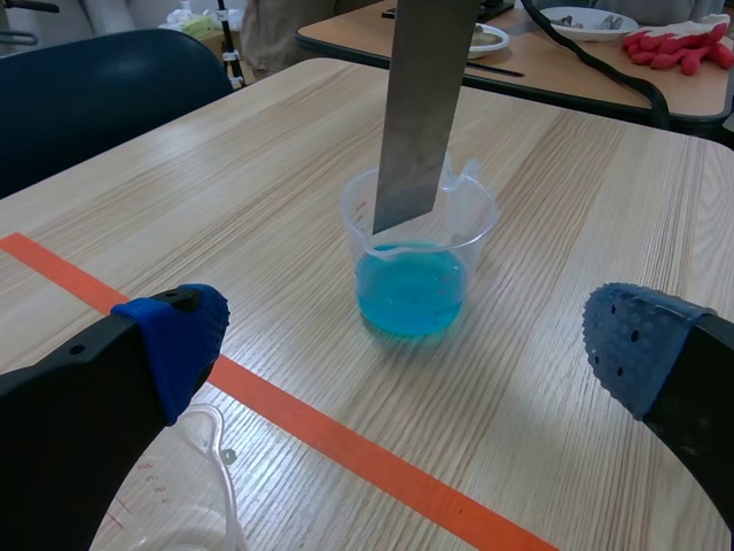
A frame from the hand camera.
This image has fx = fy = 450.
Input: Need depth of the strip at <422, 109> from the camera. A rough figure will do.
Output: 25 centimetres
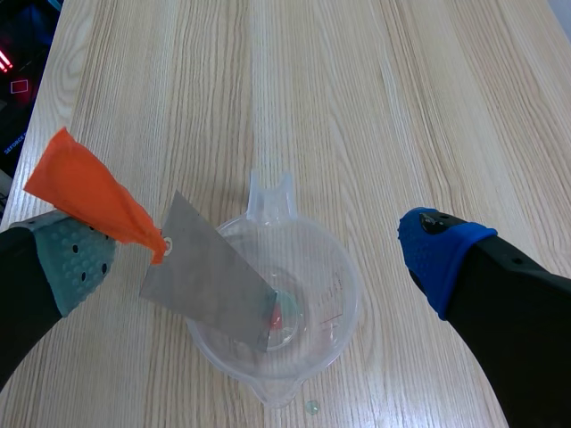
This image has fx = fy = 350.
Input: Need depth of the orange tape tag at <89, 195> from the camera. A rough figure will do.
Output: 9 centimetres
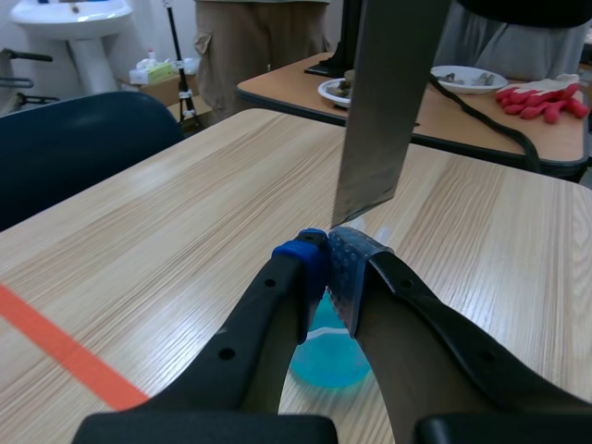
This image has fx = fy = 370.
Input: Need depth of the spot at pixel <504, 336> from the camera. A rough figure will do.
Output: 31 centimetres
